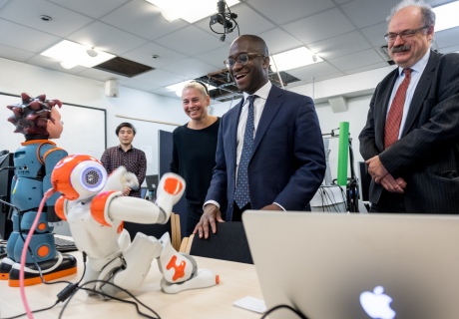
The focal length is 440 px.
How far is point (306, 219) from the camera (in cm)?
79.3
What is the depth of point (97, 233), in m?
1.071
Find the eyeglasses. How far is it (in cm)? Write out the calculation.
Pixel: (403, 34)
Endpoints: (385, 38), (429, 26)
Apparent size = sqrt((429 - 385)**2 + (38 - 26)**2) = 46 px
Actual size ~ 16.6 cm
Distance from the camera = focal length * actual size / apparent size = 440 * 16.6 / 46 = 158.8 cm
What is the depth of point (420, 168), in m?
1.516
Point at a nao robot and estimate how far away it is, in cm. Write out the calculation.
Pixel: (109, 236)
Endpoints: (57, 164), (191, 288)
Apparent size = sqrt((191 - 57)**2 + (288 - 164)**2) = 183 px
Actual size ~ 44.7 cm
Distance from the camera = focal length * actual size / apparent size = 440 * 44.7 / 183 = 107.5 cm
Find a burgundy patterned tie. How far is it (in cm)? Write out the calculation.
Pixel: (396, 112)
Endpoints: (386, 148), (408, 68)
Apparent size = sqrt((408 - 386)**2 + (148 - 68)**2) = 83 px
Actual size ~ 30.7 cm
Distance from the camera = focal length * actual size / apparent size = 440 * 30.7 / 83 = 162.7 cm
